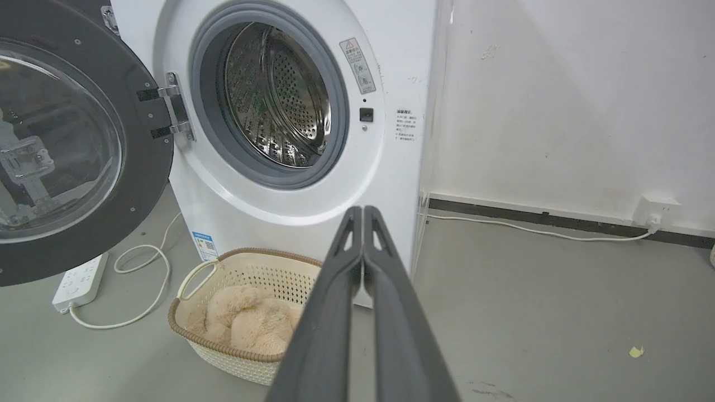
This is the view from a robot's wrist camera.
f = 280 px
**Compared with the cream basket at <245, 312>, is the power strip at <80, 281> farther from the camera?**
yes

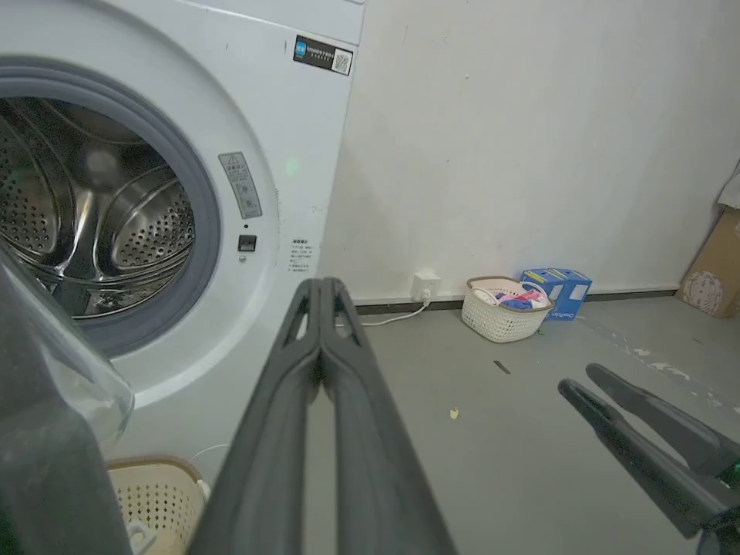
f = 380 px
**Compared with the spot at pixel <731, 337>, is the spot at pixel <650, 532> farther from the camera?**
no

